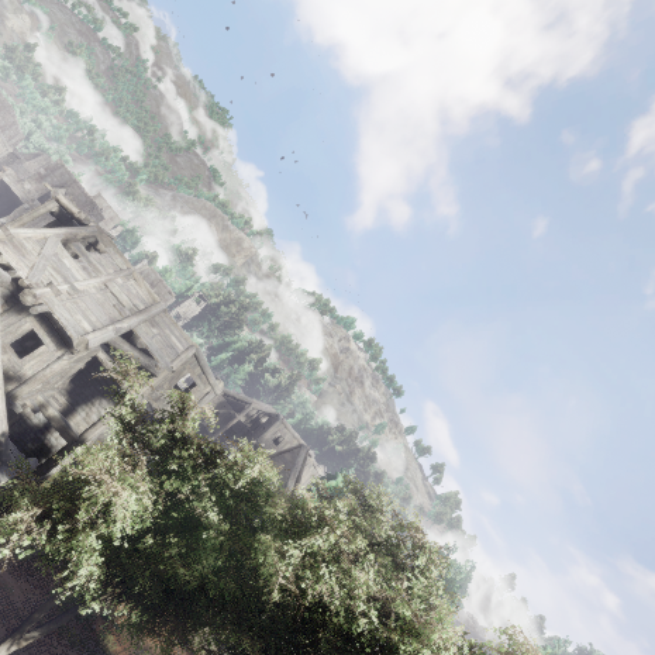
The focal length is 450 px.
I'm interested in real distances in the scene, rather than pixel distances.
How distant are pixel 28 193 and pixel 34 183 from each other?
1.24 m

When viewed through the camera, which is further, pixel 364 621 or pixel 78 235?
pixel 78 235

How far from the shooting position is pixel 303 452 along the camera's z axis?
2851 cm

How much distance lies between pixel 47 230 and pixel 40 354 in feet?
16.9

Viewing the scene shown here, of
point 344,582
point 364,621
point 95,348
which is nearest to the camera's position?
point 364,621

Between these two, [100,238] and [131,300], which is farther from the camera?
[100,238]

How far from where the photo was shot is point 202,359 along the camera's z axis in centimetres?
2096

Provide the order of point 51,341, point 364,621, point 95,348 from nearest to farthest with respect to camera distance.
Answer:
point 364,621, point 51,341, point 95,348

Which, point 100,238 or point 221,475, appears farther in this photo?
point 100,238

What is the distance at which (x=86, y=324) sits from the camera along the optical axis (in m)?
15.5

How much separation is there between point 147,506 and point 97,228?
47.8 feet

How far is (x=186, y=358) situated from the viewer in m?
19.7

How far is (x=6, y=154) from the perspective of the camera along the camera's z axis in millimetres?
47664

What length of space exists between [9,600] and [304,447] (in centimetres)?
1813

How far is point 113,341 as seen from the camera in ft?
57.8

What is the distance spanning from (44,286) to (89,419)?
7118mm

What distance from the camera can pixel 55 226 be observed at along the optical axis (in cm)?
2154

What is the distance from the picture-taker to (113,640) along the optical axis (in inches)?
595

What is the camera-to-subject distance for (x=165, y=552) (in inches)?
344

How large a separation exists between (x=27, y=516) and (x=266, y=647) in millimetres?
5119

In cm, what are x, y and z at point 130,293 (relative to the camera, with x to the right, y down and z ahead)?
(-860, -147, 1891)

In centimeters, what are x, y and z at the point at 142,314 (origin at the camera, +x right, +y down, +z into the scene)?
(-778, -54, 1831)

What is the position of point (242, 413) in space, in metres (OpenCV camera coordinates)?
(-7.86, 7.76, 40.66)
